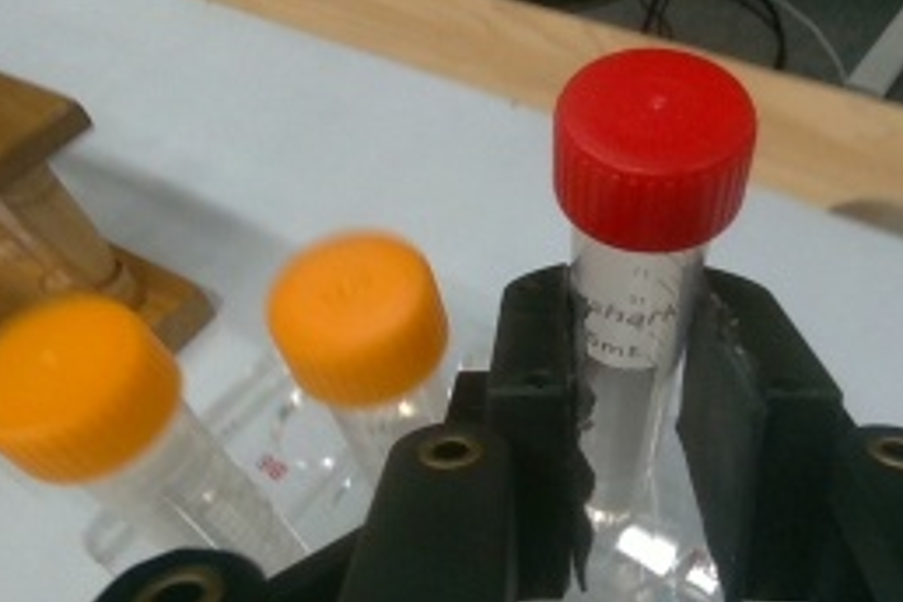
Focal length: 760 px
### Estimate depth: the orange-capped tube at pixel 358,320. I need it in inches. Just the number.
4

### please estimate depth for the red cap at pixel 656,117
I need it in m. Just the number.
0.06

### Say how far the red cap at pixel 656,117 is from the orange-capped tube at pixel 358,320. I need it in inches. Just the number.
2

